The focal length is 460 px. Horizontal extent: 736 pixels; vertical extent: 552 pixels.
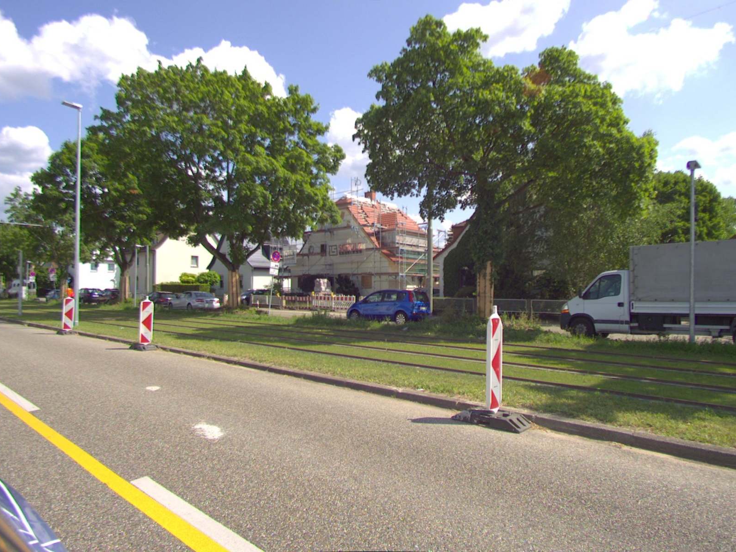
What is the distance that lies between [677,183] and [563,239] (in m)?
24.9

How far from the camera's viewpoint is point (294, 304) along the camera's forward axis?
41308 mm

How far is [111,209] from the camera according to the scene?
122ft

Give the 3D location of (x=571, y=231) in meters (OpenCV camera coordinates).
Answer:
(9.81, -2.08, 21.92)

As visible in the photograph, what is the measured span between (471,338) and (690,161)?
24.1 ft

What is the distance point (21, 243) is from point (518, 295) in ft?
205

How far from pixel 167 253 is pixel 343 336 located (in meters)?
53.9

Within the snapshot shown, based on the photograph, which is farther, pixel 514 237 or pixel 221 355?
pixel 514 237

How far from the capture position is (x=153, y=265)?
61010 millimetres

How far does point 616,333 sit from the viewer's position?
13384 mm

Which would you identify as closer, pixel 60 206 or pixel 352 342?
pixel 352 342

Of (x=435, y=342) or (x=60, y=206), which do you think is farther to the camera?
(x=60, y=206)

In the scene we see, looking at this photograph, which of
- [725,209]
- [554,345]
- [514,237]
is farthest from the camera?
[725,209]

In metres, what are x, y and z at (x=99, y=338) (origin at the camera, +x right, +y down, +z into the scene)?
(-8.23, 1.87, 14.27)

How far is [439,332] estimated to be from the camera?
15457 millimetres

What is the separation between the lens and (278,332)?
1684 centimetres

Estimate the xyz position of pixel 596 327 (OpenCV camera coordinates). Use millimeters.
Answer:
(7065, 1554, 14033)

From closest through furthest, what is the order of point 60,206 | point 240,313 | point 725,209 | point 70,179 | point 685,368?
point 685,368
point 240,313
point 60,206
point 70,179
point 725,209

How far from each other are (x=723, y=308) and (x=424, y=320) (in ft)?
30.0

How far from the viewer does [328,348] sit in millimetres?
12107

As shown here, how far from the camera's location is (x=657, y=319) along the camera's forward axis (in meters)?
12.6

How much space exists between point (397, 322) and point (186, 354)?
32.5 ft

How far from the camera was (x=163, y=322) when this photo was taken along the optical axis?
22.4 m
